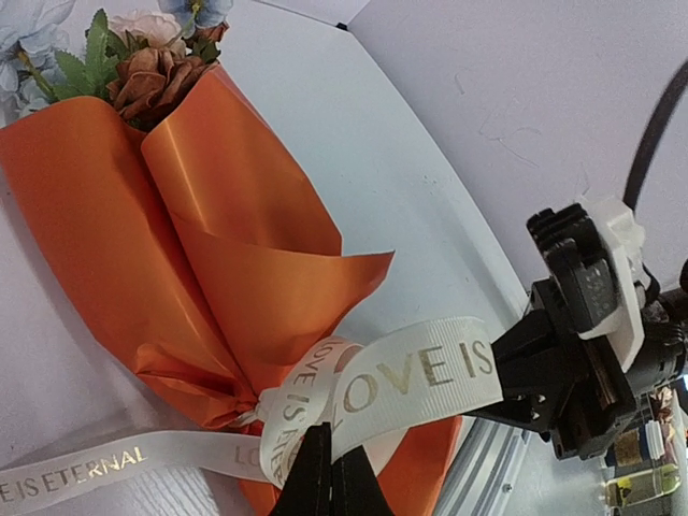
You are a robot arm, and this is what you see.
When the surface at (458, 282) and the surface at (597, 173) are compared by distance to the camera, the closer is the surface at (458, 282).
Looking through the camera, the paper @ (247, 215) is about 16cm away.
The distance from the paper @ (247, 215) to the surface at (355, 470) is 12cm.
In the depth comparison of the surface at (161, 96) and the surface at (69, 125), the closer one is the surface at (69, 125).
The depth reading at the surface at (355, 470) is 7cm.
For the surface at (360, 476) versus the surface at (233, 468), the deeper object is the surface at (233, 468).
